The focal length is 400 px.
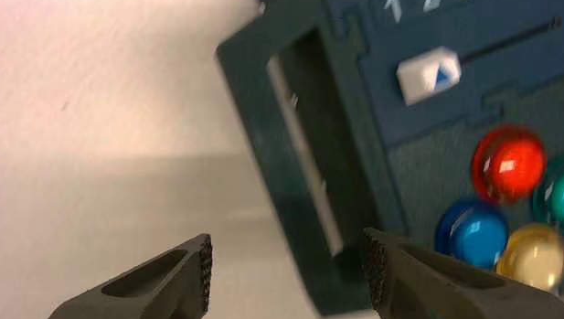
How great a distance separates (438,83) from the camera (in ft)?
0.473

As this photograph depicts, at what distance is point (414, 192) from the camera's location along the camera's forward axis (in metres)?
0.164

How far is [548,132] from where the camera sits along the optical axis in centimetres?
17.3

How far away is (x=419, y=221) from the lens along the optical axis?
0.167 metres

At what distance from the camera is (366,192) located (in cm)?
16.8

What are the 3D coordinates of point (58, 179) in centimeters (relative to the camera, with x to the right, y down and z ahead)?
(-12.3, 1.1, 21.0)

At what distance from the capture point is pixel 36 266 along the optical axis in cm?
21.2

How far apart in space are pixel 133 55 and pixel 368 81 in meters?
0.129

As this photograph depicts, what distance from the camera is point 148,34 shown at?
0.211 metres

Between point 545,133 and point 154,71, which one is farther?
point 154,71

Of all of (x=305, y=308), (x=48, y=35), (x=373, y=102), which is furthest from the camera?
(x=305, y=308)

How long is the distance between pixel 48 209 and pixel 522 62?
0.240m

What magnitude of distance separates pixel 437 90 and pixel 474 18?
3.1 cm

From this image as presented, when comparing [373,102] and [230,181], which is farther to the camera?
[230,181]

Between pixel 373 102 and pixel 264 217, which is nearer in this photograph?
pixel 373 102

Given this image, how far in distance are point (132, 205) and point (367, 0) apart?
160 millimetres

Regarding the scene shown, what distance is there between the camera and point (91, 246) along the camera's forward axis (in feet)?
0.712

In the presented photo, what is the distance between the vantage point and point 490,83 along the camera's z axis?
6.46 inches

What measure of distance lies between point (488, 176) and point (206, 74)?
148mm

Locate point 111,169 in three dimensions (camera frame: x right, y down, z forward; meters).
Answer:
(-0.095, 0.006, 0.215)

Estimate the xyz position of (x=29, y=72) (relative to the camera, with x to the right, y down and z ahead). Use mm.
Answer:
(-132, -46, 201)

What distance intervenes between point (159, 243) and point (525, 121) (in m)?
0.192

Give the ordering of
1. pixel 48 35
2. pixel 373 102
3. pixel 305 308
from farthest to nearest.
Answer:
1. pixel 305 308
2. pixel 48 35
3. pixel 373 102
